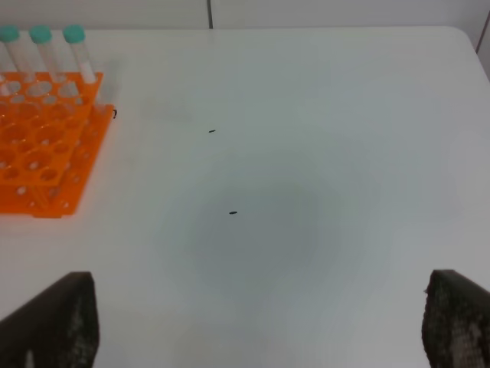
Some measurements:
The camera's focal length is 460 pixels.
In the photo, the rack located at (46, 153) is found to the left of the gripper.
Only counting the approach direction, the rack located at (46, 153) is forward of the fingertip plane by 0.333 meters.
